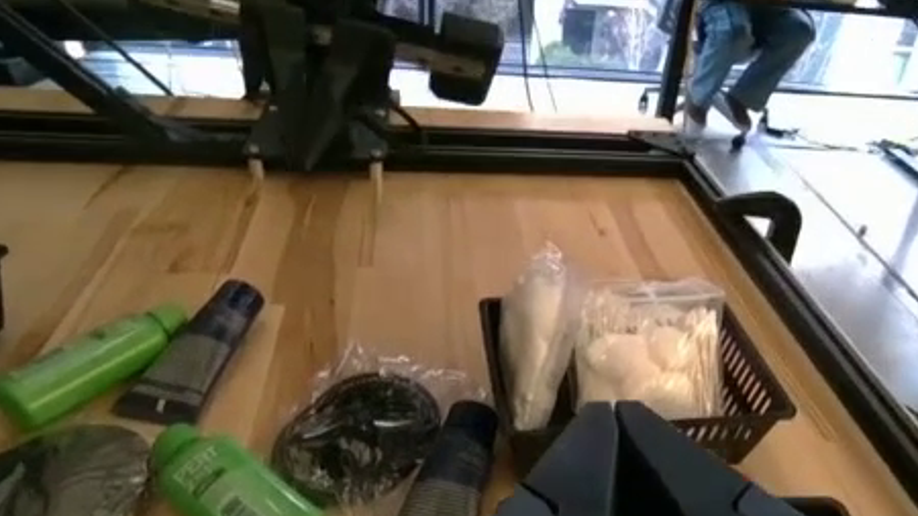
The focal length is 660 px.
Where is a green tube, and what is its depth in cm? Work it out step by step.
Location: (49, 388)
Opposite edges: (81, 336), (106, 390)
Size in pixels = √((106 - 81)² + (390 - 336)²) = 60 px
Real size ≈ 3.4 cm
Distance = focal length × real size / size in pixels = 660 × 3.4 / 60 = 37.4 cm
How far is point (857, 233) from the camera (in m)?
2.53
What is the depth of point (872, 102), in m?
3.71
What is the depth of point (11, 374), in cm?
34.0
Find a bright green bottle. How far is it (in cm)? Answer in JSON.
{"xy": [217, 484], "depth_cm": 30.1}
